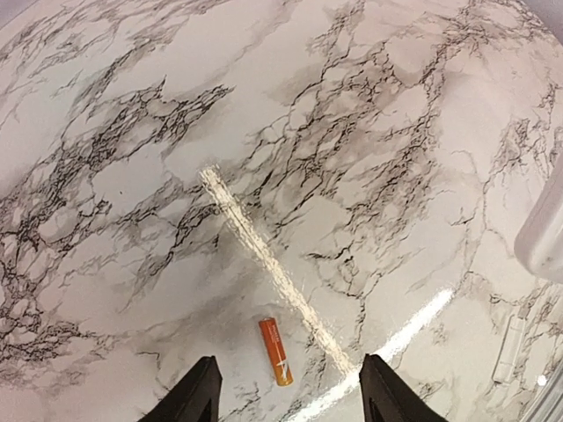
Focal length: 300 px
- pixel 347,25 depth estimate (centimetres): 23.3
- front-most of pixel 399,323, pixel 68,34: pixel 399,323
- pixel 243,408 depth (from camera) (centimetres): 16.1
- depth reading for pixel 459,275 (centimetres): 19.3
- distance from camera to pixel 120,109 (centimetres): 19.5
